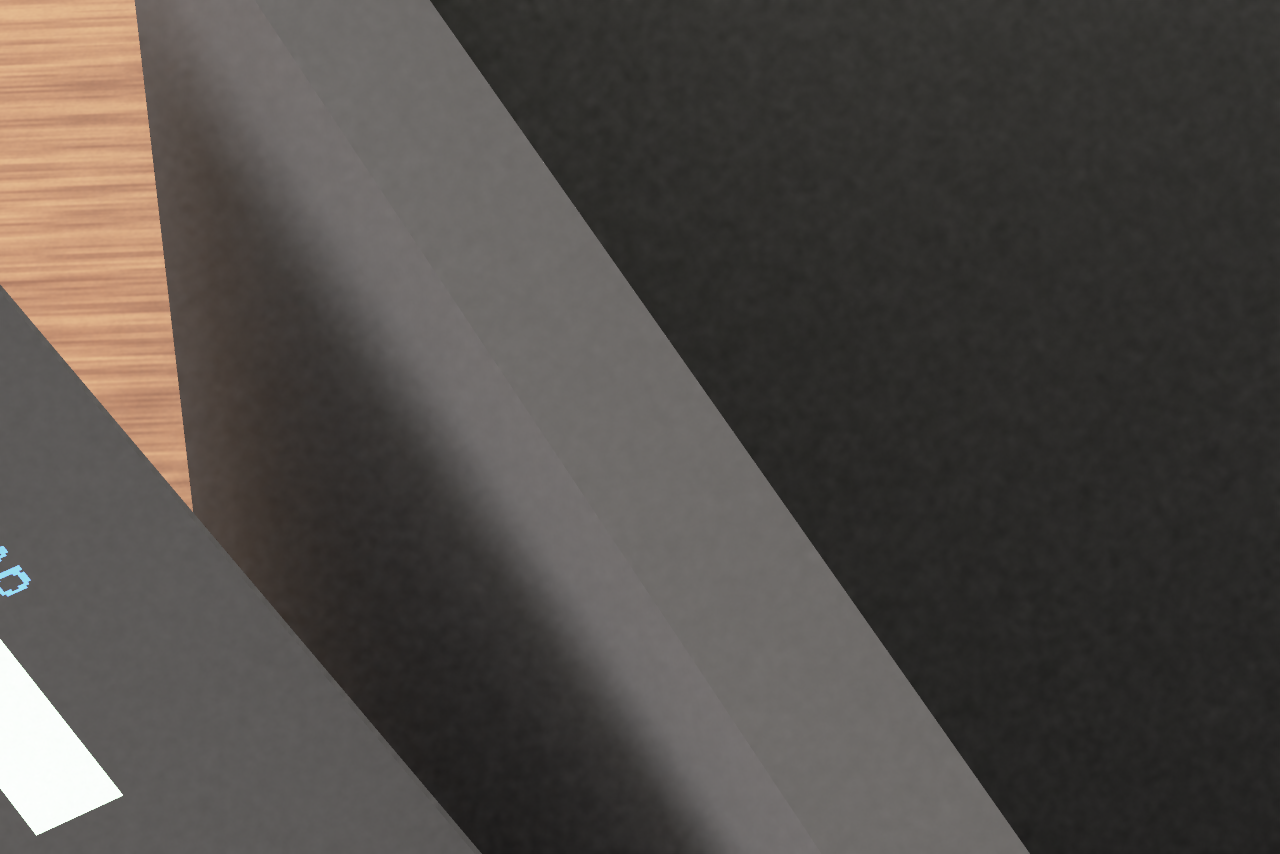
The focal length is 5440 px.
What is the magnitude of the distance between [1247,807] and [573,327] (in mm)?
229

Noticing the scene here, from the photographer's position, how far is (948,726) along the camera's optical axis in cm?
62.2

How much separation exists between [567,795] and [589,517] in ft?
0.13

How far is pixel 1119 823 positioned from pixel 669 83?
144mm

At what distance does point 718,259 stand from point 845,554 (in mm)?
50

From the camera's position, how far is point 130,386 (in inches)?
30.40

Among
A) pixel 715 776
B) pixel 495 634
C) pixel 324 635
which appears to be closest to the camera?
pixel 715 776

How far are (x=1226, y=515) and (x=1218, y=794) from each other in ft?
0.15

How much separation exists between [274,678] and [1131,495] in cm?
19.5

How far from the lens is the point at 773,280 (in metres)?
0.56

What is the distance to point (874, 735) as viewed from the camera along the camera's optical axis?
1.353 ft

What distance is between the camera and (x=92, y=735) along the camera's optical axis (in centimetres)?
43.1

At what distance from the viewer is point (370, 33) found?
47.7cm

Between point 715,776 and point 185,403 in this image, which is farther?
point 185,403

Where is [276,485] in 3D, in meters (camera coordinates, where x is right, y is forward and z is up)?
(-0.035, 0.530, -0.006)

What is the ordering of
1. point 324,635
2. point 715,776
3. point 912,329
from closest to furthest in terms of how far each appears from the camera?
point 715,776 < point 324,635 < point 912,329

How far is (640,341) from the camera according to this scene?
1.464ft

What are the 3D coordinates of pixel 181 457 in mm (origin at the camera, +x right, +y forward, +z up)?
(-64, 761, -4)

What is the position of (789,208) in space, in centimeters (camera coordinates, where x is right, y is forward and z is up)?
(1.5, 55.8, 2.2)

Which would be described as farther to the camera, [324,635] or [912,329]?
[912,329]

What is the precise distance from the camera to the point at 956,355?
58.3cm

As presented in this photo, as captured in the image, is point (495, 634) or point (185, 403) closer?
point (495, 634)

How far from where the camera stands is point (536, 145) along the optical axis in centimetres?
53.8
